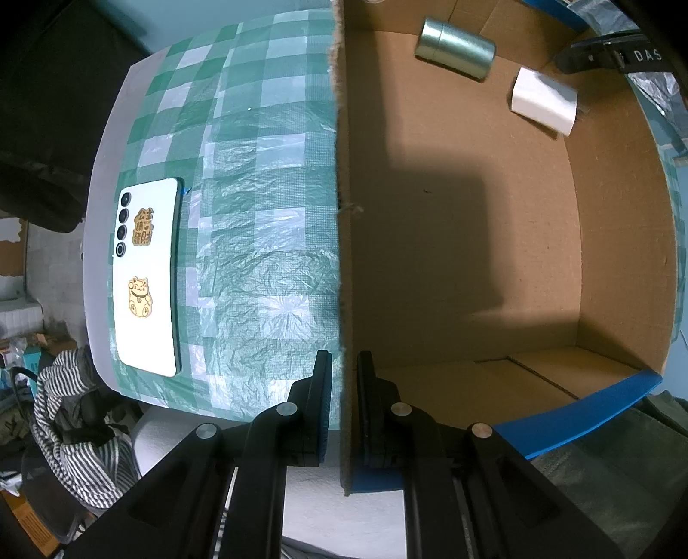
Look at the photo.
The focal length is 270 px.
- How far does the camera sit from the cardboard box at column 452, row 241 (centimeters)? Leave out the unit.
= 16.5
- distance from camera to the white phone at column 146, row 275 (centimeters)? Leave out the unit.
= 16.6
- distance camera the green checked cloth at column 267, row 215
Measure in centimeters. Leave out the unit.
= 16.7
- What's the distance to point column 146, row 167 from the camera position (centimeters)? Leave out the unit.
= 16.3
- Estimate the camera's range to point column 385, row 190. Measure in centimeters. Leave out the unit.
= 16.3
- How much deeper does point column 379, row 306 sit in the image than point column 357, row 480 (centimeters)? Leave out the unit.
= 10.0
- Which is at less depth: point column 500, row 342 or point column 415, row 410?
= point column 415, row 410
